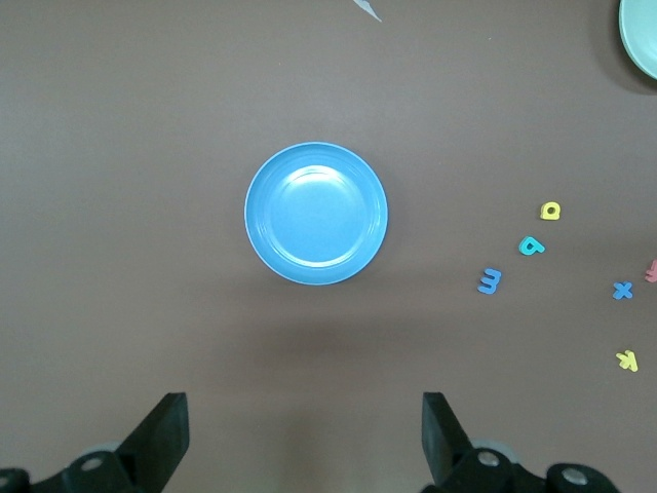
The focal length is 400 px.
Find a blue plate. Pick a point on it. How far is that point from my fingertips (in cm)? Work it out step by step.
Where the fingertips would meet: pixel (306, 401), depth ≈ 16.4 cm
Blue plate: pixel (315, 207), depth ≈ 56.6 cm
Forward = object depth − fingertip depth = 56.6 − 16.4 = 40.2 cm
Right of the fingertips ≈ -1.2 cm
Down from the fingertips ≈ -12.3 cm
Total distance = √(forward² + right² + down²) = √(40.2² + (-1.2)² + (-12.3)²) = 42.1 cm
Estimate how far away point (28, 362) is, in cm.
61.8
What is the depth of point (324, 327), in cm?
60.0
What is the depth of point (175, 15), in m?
0.534
